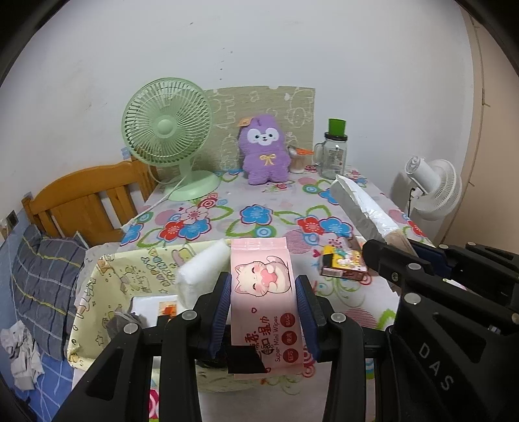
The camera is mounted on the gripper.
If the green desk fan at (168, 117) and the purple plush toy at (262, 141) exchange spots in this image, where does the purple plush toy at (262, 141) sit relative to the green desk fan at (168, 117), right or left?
Left
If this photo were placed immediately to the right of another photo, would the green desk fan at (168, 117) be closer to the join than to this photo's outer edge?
Yes
